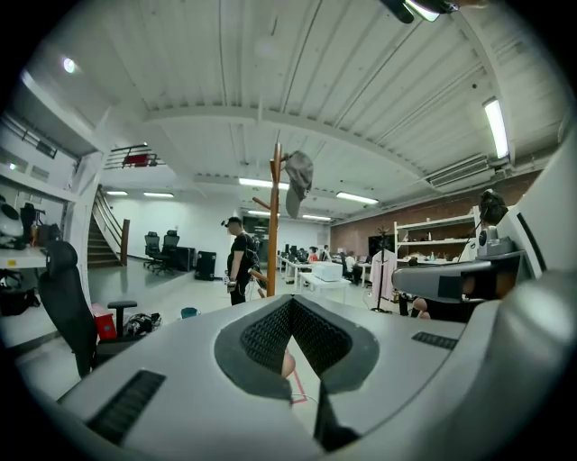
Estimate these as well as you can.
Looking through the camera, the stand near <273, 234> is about 49.6 centimeters away.
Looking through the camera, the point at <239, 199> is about 457.9 centimeters away.
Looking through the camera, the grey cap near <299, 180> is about 45.1 centimeters away.
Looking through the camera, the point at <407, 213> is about 327.7 centimeters away.
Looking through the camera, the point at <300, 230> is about 504.9 centimeters away.
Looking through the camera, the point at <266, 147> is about 206.1 centimeters away.
